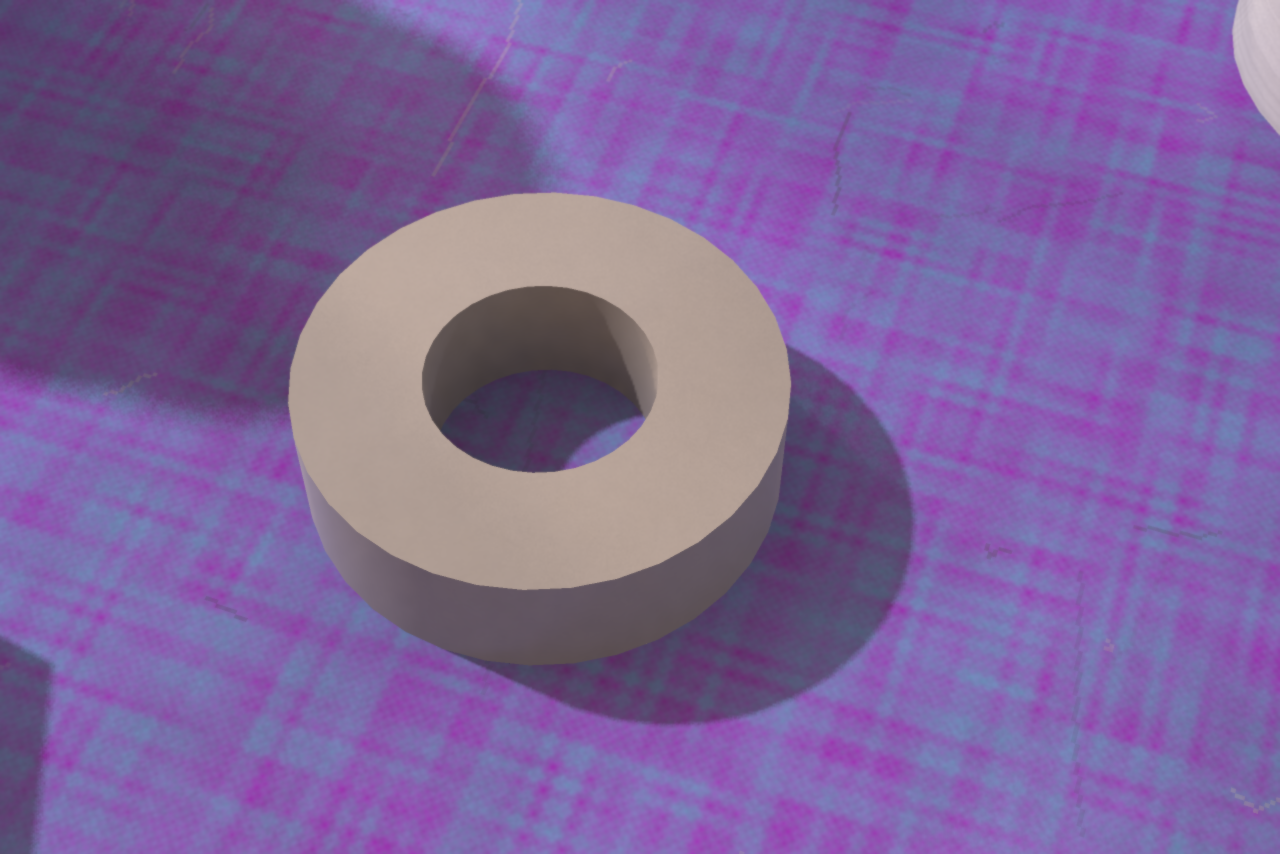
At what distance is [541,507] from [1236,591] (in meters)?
0.10

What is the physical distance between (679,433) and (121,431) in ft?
0.27

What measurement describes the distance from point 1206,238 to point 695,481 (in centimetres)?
10.3

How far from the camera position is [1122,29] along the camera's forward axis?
329mm

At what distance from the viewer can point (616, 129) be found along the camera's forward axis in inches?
12.37

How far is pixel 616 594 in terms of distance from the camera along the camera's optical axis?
0.24m

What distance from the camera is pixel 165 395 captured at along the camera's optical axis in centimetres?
28.1

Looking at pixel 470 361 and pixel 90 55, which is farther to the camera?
pixel 90 55

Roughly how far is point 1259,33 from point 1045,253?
55 millimetres

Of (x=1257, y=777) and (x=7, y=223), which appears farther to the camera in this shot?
(x=7, y=223)

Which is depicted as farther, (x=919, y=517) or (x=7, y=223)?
(x=7, y=223)

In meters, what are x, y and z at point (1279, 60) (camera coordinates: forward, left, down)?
(0.308, -0.102, -0.059)

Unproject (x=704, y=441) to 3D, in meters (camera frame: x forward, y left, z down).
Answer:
(0.253, -0.008, 0.002)

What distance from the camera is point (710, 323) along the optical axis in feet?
0.87

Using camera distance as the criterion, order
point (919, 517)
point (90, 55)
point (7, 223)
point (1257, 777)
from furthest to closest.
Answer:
point (90, 55) → point (7, 223) → point (919, 517) → point (1257, 777)

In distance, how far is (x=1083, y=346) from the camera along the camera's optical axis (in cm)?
28.8

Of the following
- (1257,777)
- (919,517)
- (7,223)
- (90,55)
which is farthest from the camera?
(90,55)

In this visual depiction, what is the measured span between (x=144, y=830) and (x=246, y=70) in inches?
5.39

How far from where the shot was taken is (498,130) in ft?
1.03

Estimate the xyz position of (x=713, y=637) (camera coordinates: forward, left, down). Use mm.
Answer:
(258, -10, 28)

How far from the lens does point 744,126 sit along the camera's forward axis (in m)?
0.32

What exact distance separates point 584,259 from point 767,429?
1.52 inches

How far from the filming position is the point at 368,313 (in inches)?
10.47
